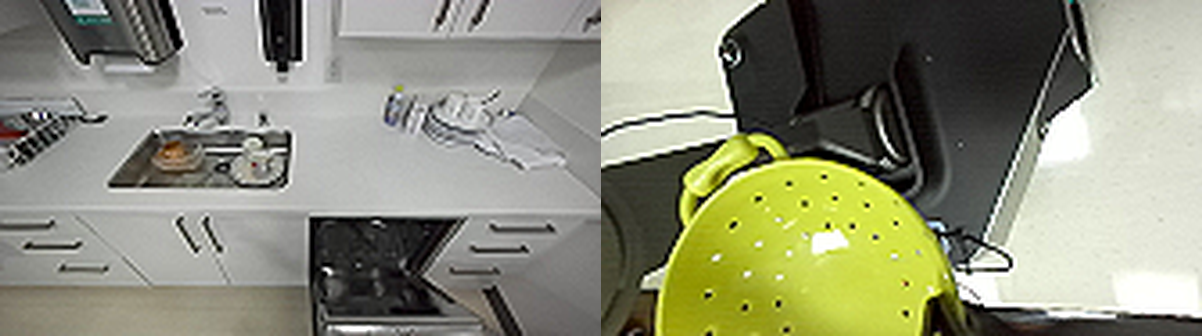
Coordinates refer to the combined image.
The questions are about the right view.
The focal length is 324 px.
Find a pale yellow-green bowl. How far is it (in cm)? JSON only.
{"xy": [803, 262], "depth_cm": 15.8}
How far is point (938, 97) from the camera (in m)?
0.456
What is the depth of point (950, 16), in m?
0.437
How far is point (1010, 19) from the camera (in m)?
0.405
